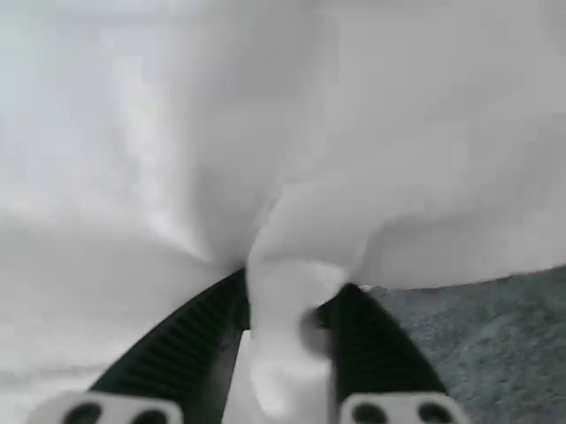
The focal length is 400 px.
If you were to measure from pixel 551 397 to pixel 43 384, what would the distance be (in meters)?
0.199

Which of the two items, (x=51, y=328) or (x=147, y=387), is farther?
(x=51, y=328)

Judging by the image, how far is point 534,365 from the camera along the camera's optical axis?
0.152 metres

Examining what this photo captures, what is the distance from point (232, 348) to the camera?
12.5 cm

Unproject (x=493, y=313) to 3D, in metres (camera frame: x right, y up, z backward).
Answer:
(0.067, -0.034, -0.134)

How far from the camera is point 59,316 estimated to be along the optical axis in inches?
4.94

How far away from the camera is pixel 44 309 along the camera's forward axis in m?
0.124

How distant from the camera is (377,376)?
10.4cm

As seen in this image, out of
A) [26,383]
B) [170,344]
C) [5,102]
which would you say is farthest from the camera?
[26,383]

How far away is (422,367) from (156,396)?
0.224 ft

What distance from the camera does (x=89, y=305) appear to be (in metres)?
0.124

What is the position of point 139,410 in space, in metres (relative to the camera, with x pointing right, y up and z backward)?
(-0.029, -0.038, -0.076)

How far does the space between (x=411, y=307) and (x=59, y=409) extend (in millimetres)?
100

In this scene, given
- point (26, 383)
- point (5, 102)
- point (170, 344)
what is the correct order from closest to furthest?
point (5, 102) → point (170, 344) → point (26, 383)

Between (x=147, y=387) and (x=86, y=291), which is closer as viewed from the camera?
(x=147, y=387)

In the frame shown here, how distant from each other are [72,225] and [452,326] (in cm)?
12.3

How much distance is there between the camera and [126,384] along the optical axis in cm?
9.9

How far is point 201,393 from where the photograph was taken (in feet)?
0.322

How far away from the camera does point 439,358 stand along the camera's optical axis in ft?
0.480

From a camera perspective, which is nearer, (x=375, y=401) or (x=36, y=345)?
(x=375, y=401)

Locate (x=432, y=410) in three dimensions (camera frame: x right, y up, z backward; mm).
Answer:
(31, -43, -88)

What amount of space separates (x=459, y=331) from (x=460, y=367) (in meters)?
0.021
